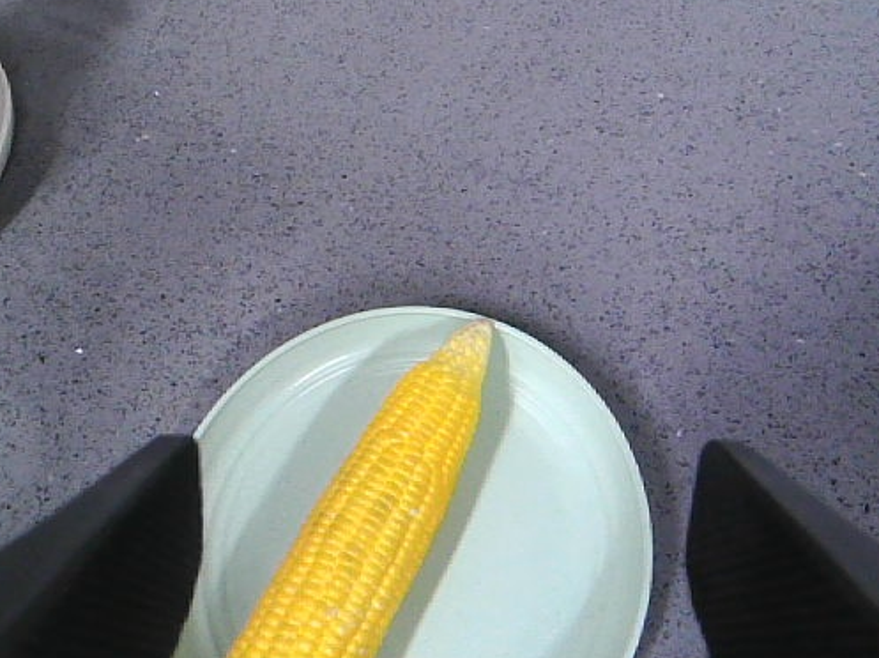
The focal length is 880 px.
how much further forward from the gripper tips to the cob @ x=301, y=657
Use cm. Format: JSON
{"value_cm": 13.7}
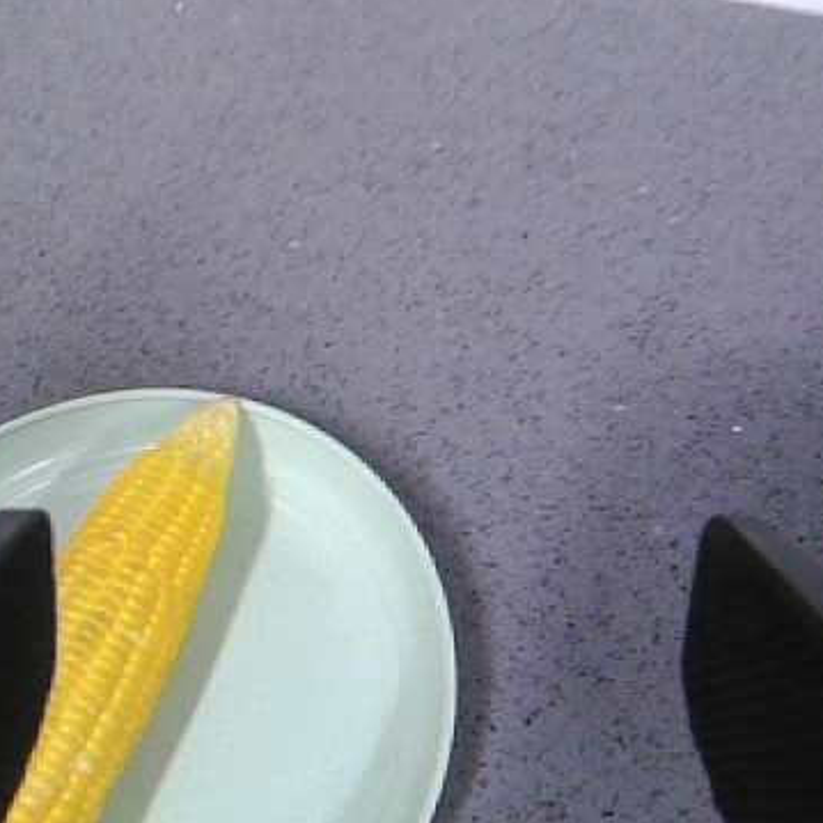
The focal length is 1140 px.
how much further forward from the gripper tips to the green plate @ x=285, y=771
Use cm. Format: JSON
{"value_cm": 16.0}
